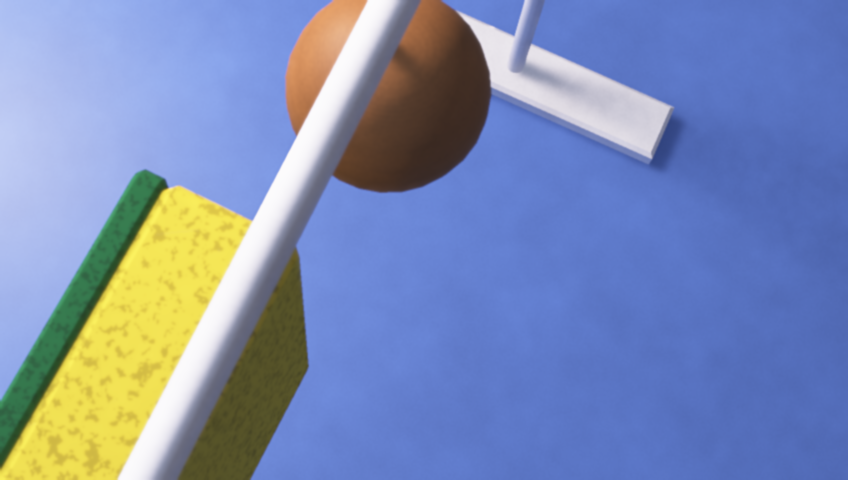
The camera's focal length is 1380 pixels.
The picture puts point (590, 116) at a depth of 26.6 inches.
Looking through the camera, point (673, 456) is about 25.3 inches away.
From the look of it, the ball at pixel (408, 101) is 10.5 inches from the camera.
From where the picture was taken, point (377, 174) is about 10.9 inches away.
Measured from the camera, point (661, 136) is 26.7 inches away.
